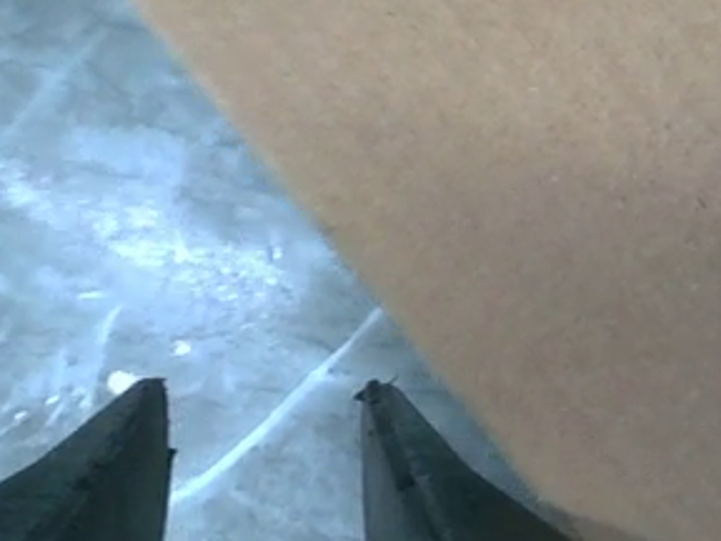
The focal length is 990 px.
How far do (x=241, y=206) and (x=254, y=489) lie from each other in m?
0.058

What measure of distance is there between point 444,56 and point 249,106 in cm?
3.8

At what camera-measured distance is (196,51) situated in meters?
0.187

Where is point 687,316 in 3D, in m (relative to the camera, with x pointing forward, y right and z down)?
(0.180, 0.058, 0.008)

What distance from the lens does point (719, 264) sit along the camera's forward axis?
0.583ft

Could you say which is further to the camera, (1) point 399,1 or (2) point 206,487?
(2) point 206,487

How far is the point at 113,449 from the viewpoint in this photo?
0.359 ft

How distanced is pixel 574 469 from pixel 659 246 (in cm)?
4.5

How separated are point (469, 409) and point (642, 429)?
1.25 inches

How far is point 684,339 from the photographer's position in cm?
18.1

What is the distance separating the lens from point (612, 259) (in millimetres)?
181

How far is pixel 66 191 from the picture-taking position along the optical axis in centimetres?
19.6

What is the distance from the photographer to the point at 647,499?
187 millimetres

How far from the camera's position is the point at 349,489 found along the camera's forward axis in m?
0.197

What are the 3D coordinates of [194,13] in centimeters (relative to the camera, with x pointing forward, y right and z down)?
(18.6, -3.2, -4.9)

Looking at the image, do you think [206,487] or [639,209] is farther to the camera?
[206,487]

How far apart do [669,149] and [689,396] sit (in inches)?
1.77

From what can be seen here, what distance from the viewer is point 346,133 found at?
0.185m

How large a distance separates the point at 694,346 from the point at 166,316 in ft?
0.330

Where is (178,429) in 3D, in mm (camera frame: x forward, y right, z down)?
(201, -38, 33)
